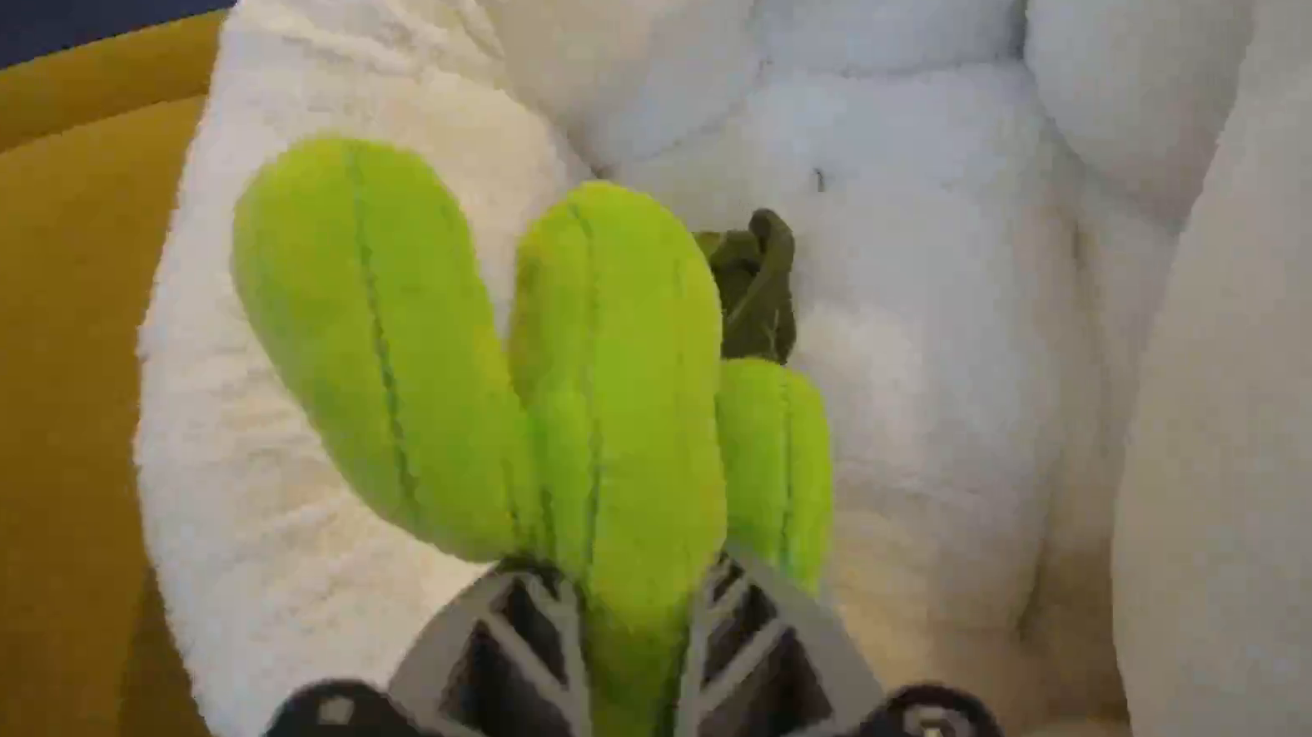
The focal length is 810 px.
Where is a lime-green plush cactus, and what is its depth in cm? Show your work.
Location: (598, 450)
Edges: (422, 538), (721, 347)
Apparent size = √((721 − 422)² + (538 − 347)²) = 355 px
True size ≈ 4.4 cm
Depth = focal length × true size ÷ apparent size = 810 × 4.4 ÷ 355 = 10.0 cm
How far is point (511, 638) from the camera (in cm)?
8.7
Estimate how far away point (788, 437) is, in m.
0.114
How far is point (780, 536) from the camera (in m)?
0.110
